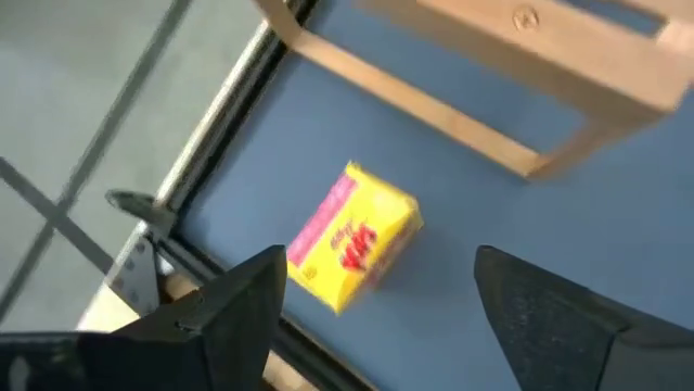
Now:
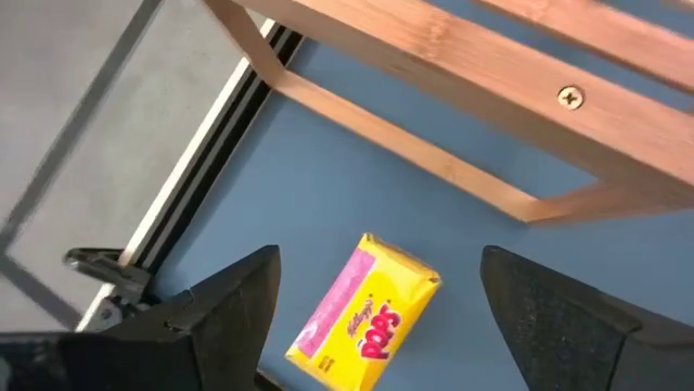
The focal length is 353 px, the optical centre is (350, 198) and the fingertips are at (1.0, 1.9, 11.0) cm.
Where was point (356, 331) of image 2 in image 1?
[338, 246]
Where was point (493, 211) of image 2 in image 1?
[494, 164]
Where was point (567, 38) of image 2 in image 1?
out of view
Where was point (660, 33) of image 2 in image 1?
out of view
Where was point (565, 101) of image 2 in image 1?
[521, 23]
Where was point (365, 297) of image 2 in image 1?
[347, 215]
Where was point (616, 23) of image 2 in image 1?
out of view
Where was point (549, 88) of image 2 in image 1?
[505, 11]
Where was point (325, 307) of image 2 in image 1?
[312, 224]
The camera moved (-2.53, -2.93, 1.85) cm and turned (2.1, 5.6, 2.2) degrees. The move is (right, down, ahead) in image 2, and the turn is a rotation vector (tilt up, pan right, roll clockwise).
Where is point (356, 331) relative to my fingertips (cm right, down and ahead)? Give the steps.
Match in image 1: (338, 246)
Lens distortion: small
Without the rotation = (338, 246) rotated by (-2.1, -5.6, -2.2) degrees = (305, 261)
Parallax in y = 261 - 331 = -70 px
Pixels from centre = 261 - 198 = 63 px
Depth = (focal length × move down - pixels from centre × move ahead) / parallax = (353 × (-2.93) - 63 × 1.85) / (-70) = (-1034.29 - 116.55) / (-70) = -1150.84 / (-70) = 16.4 cm
Right of the camera = (x - centre x) × depth / focal length = (356 - 350) × 16.4 / 353 = 0.3 cm
Down from the camera = (y - centre y) × depth / focal length = (331 - 198) × 16.4 / 353 = 6.2 cm
From the fingertips = (right, down, depth) - fingertips = (0.3, 6.2, 16.4) - (1.0, 1.9, 11.0) = (-0.7, 4.3, 5.4) cm
Between the fingers? no
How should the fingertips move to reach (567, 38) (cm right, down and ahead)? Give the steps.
Match in image 1: out of view, so can't triangulate
Estimated depth ≈ 12.0 cm
Right of the camera = (x - centre x) × depth / focal length = (567 - 350) × 12.0 / 353 = 7.4 cm
Down from the camera = (y - centre y) × depth / focal length = (38 - 198) × 12.0 / 353 = -5.4 cm
From the fingertips = (right, down, depth) - fingertips = (7.4, -5.4, 12.0) - (1.0, 1.9, 11.0) = (6.4, -7.3, 1.0) cm
Between the fingers? no
